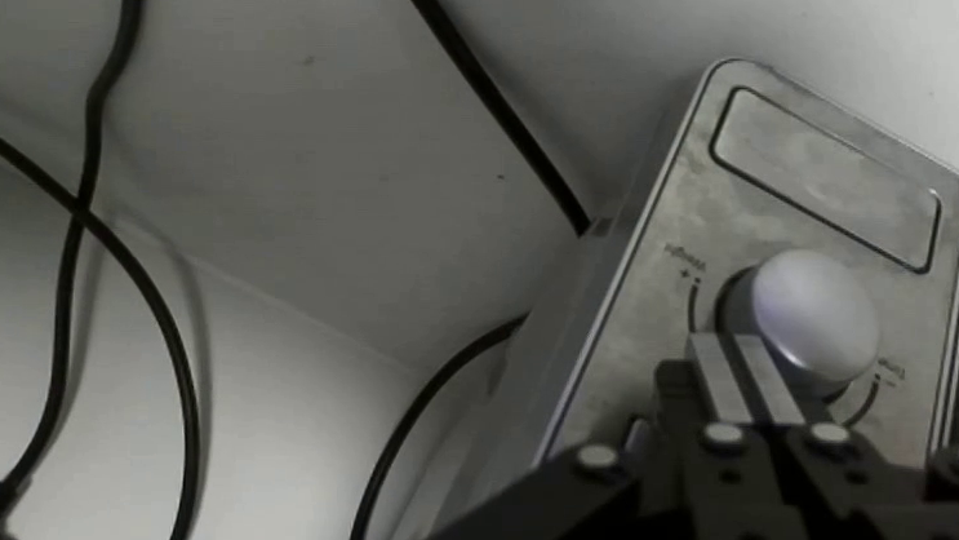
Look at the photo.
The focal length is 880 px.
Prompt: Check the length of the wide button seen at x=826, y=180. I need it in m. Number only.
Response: 0.060

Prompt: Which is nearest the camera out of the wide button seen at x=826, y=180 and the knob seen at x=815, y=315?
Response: knob

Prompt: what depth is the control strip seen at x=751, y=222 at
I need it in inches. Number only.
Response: 7.9

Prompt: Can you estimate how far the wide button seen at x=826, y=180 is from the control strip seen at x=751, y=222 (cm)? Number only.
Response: 2.8

